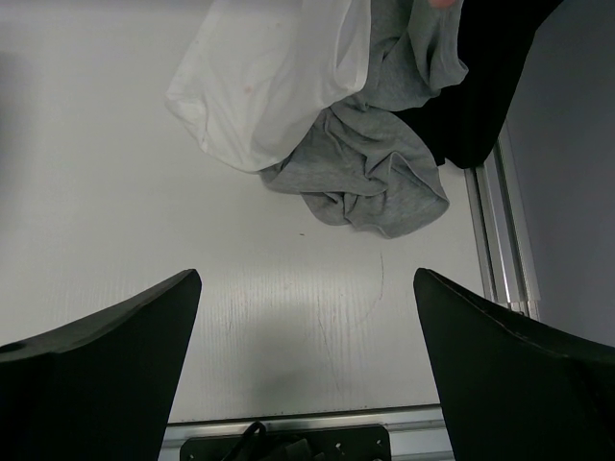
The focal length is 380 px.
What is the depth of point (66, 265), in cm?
38.6
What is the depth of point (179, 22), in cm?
46.0
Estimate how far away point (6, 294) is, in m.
0.375
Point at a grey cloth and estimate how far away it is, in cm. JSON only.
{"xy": [361, 170], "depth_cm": 41.6}
